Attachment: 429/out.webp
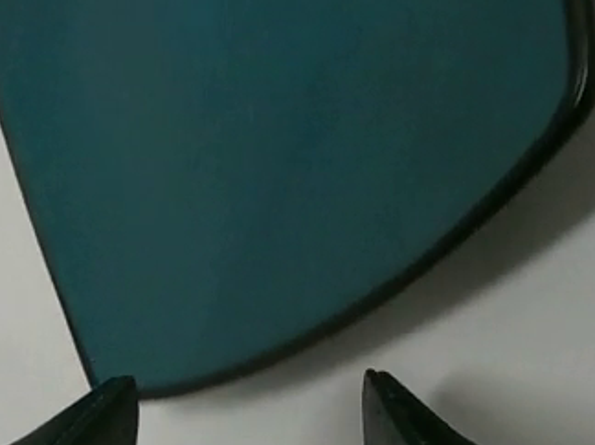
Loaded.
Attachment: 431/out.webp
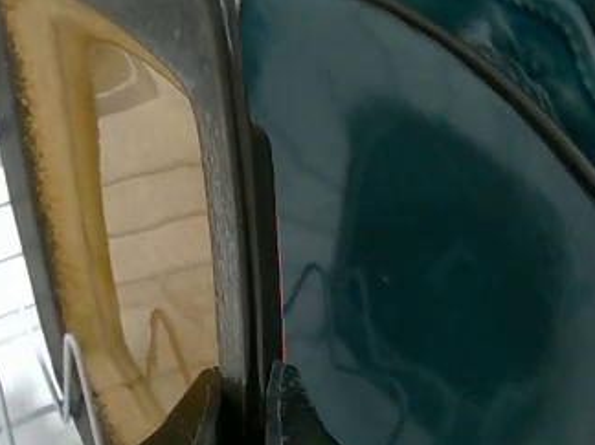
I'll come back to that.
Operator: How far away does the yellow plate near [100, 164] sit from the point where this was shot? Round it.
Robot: 22 cm
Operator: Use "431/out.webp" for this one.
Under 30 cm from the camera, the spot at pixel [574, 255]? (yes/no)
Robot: yes
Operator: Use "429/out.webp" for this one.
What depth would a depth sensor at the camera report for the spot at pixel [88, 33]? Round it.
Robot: 22 cm
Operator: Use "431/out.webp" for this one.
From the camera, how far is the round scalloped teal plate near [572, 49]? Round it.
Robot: 17 cm
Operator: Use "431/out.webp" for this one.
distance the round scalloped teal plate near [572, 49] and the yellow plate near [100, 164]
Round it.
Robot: 13 cm
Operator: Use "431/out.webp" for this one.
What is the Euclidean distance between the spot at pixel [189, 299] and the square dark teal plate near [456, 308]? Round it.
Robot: 7 cm
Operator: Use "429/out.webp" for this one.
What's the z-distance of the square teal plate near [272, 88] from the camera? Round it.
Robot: 18 cm
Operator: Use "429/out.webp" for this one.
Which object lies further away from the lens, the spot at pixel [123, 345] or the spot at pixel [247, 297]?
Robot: the spot at pixel [123, 345]
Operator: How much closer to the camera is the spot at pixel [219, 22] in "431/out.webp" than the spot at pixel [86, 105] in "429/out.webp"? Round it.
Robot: 12 cm
